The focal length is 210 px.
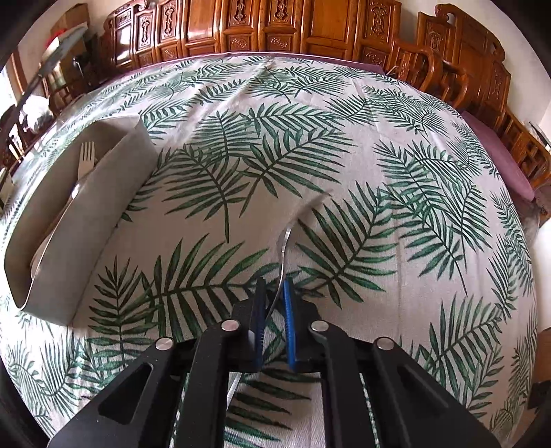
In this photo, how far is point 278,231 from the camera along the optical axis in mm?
150

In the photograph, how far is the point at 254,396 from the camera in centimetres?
9.6

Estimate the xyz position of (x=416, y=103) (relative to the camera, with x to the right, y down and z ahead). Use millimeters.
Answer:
(286, -261, 295)

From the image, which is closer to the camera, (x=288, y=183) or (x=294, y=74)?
(x=288, y=183)

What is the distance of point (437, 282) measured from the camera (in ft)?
0.420

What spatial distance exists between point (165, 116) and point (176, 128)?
5.3cm

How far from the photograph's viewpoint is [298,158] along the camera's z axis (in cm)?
18.7

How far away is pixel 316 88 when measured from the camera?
0.276 metres

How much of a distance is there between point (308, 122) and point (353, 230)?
14.7 centimetres

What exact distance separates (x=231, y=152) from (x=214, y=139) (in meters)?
0.034

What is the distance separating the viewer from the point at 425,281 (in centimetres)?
12.9

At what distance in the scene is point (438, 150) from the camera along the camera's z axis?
21.5 cm

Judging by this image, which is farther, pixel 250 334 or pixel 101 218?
pixel 101 218

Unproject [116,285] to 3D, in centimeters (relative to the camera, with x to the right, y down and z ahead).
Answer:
(-12.1, 4.0, 12.6)

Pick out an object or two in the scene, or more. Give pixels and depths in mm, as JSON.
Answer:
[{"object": "metal fork", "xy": [285, 237], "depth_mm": 147}]

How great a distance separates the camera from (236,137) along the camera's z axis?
20.5cm

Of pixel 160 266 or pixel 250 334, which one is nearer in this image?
pixel 250 334

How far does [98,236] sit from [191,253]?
0.090 meters
